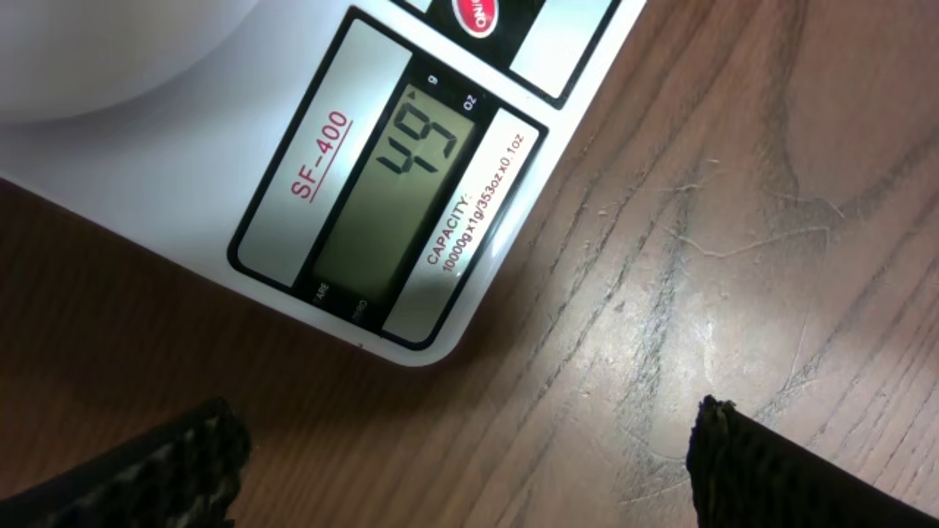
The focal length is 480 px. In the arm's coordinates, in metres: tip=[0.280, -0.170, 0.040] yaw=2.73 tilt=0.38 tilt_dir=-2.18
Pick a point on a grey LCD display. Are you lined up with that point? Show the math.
Grey LCD display: at (396, 191)
Where the gripper would land: (456, 359)
Error right in the picture ≈ -0.016 m
Error up in the picture ≈ 0.050 m
Picture right, in the arm's axes = (cos(yaw), sin(yaw)) = (cos(2.73), sin(2.73)) = (-0.916, 0.400)
Picture up, in the arm's axes = (-sin(yaw), cos(yaw)) = (-0.400, -0.916)
Move = error right × picture right + error up × picture up = -0.016 × (-0.916, 0.400) + 0.050 × (-0.400, -0.916) = (-0.005, -0.052) m
Goal = tip + move = (0.280, -0.170) + (-0.005, -0.052) = (0.275, -0.222) m
Length of the move = √((-0.005)² + (-0.052)²) = 0.052 m
Lined up (within 0.02 m)? 0.052 ≥ 0.02, so no
